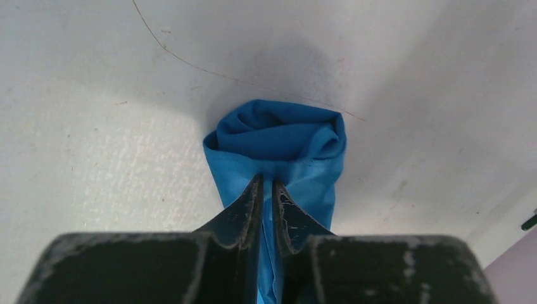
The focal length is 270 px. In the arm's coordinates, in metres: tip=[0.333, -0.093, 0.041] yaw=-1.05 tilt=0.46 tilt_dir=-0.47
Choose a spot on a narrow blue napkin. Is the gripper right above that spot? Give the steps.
Narrow blue napkin: pixel (280, 139)
Spot straight below the gripper: (248, 154)
Error right in the image ~ 0.012 m
Error up in the image ~ 0.022 m
Image right, in the arm's axes = (cos(yaw), sin(yaw)) = (cos(-1.05), sin(-1.05)) = (0.498, -0.867)
Image up, in the arm's axes = (-sin(yaw), cos(yaw)) = (0.867, 0.498)
Move = error right * image right + error up * image up = 0.012 * (0.498, -0.867) + 0.022 * (0.867, 0.498) = (0.025, 0.001) m
Goal = tip + move = (0.333, -0.093) + (0.025, 0.001) = (0.358, -0.092) m
Distance to move = sqrt(0.025**2 + 0.001**2) = 0.025 m
Lined up (within 0.02 m)? 0.025 >= 0.02, so no
